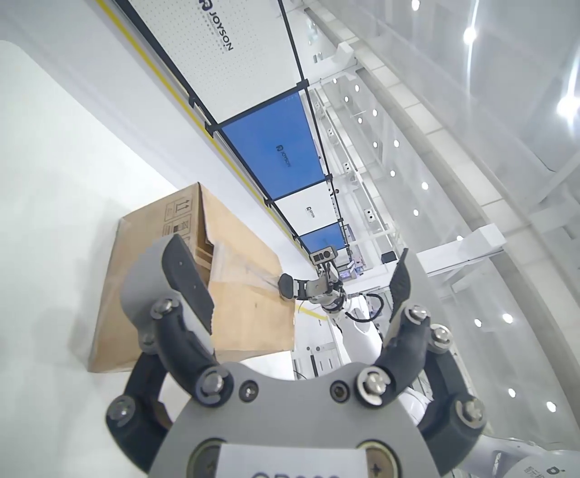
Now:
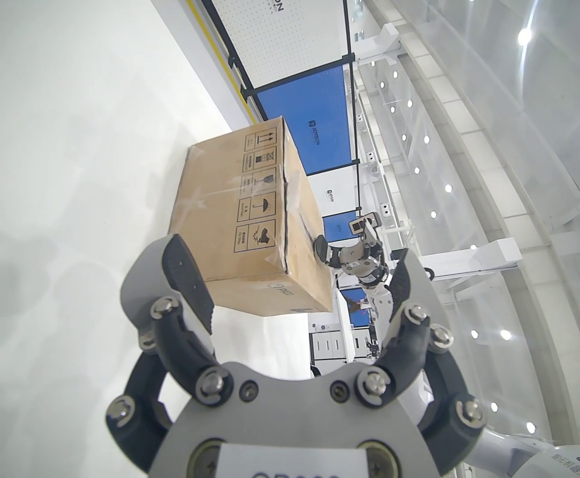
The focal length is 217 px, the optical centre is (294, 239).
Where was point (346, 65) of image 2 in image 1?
[302, 91]
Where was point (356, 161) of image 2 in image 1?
[329, 176]
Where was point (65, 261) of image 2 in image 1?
out of view
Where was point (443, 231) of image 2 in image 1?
[427, 227]
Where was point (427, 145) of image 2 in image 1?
[397, 149]
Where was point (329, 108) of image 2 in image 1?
[293, 131]
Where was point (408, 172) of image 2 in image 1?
[384, 176]
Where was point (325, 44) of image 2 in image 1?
[280, 74]
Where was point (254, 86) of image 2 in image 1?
[218, 121]
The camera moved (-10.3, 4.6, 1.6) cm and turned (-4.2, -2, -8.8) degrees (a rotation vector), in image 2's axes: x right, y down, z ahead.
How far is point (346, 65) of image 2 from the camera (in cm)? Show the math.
Same point in image 1: (302, 91)
Lens distortion: too large to triangulate
Depth ~ 194.2 cm
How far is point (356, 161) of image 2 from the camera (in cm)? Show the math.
Same point in image 1: (329, 176)
Lens distortion: small
Corrected for the turn = (329, 176) rotated by (4.2, 2, 8.8) degrees = (349, 165)
Shift in x = 349 - 356 = -7 px, too small to triangulate
Depth ~ 296.7 cm
